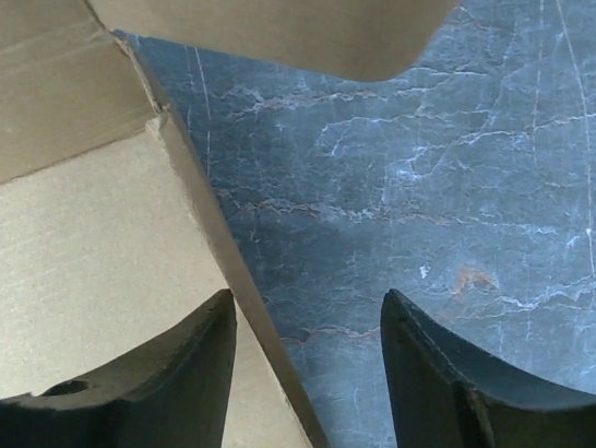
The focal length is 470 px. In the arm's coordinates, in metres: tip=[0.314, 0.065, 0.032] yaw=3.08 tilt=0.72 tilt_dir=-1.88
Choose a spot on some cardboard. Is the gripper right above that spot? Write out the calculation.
Cardboard: at (44, 244)
Going straight down, the gripper lands at: (295, 278)
Offset right in the picture: about -0.082 m
Offset up in the picture: about 0.016 m
Picture right, in the arm's axes = (cos(yaw), sin(yaw)) = (cos(3.08), sin(3.08)) = (-0.998, 0.062)
Picture up, in the arm's axes = (-sin(yaw), cos(yaw)) = (-0.062, -0.998)
Move = offset right * picture right + offset up * picture up = -0.082 * (-0.998, 0.062) + 0.016 * (-0.062, -0.998) = (0.081, -0.021) m
New position = tip + move = (0.314, 0.065) + (0.081, -0.021) = (0.395, 0.044) m
Length of the move = sqrt(0.081^2 + (-0.021)^2) = 0.084 m
Lined up (within 0.02 m)? 0.084 >= 0.02, so no
